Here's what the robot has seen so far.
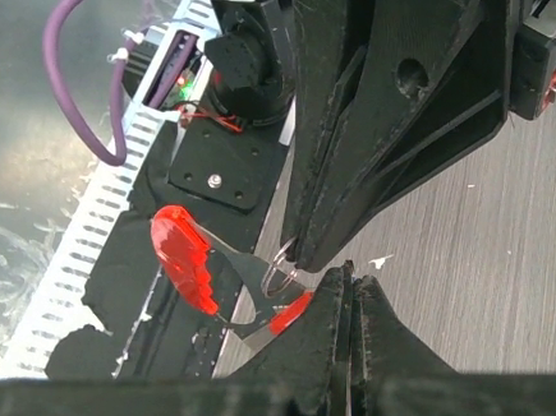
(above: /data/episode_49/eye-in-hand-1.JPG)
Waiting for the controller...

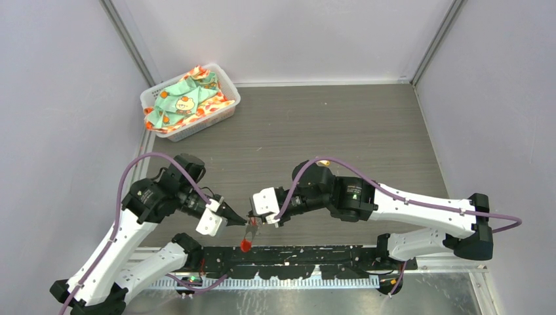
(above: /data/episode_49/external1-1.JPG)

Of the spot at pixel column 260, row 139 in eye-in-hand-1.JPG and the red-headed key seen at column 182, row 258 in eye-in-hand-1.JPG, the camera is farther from the spot at pixel column 260, row 139 in eye-in-hand-1.JPG.
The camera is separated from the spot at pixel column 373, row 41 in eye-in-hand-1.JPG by 120 mm.
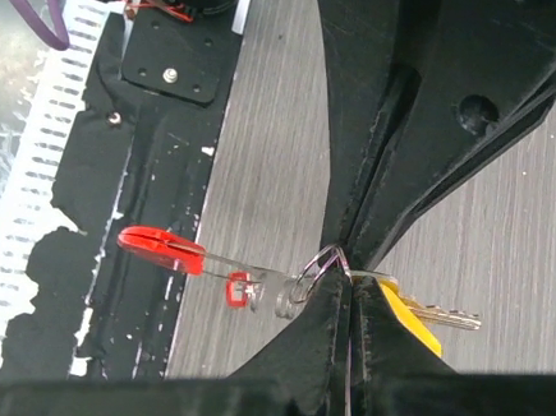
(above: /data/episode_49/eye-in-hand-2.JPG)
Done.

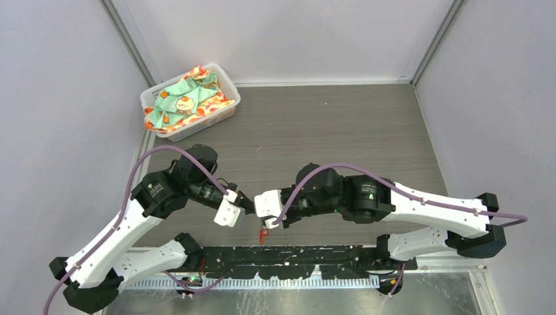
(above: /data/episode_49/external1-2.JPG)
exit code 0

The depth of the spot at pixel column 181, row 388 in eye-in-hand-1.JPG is 36 mm.
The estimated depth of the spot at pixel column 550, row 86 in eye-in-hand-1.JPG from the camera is 147 mm.
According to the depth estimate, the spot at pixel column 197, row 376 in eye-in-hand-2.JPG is 412 mm from the camera.
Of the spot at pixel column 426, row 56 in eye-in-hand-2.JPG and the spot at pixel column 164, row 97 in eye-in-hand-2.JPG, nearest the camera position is the spot at pixel column 426, row 56 in eye-in-hand-2.JPG.
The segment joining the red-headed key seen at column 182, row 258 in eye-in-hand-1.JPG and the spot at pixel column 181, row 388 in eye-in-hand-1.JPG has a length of 203 mm.
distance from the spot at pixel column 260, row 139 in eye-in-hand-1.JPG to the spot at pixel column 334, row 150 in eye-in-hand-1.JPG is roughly 316 mm
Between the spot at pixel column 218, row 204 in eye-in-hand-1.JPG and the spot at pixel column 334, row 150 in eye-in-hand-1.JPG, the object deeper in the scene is the spot at pixel column 218, row 204 in eye-in-hand-1.JPG.
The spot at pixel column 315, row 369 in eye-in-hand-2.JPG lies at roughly 82 mm from the camera.
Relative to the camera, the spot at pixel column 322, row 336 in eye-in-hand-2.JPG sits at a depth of 97 mm.
